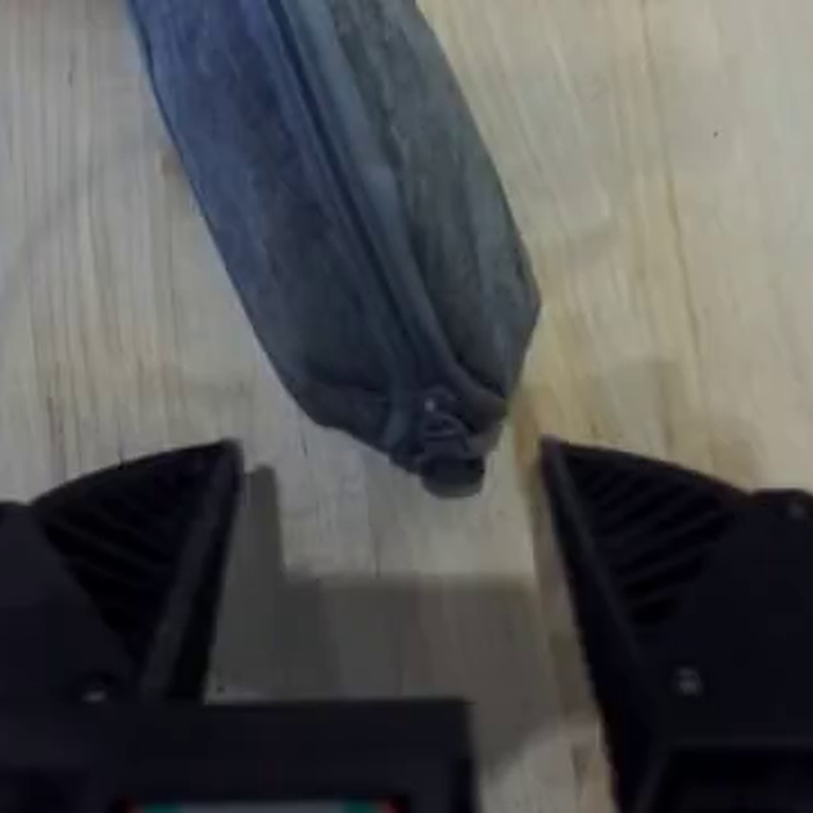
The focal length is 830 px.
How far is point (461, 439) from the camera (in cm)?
20.5
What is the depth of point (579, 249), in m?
0.256
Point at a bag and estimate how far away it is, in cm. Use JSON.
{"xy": [312, 102], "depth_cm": 16.7}
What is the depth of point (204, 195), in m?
0.222
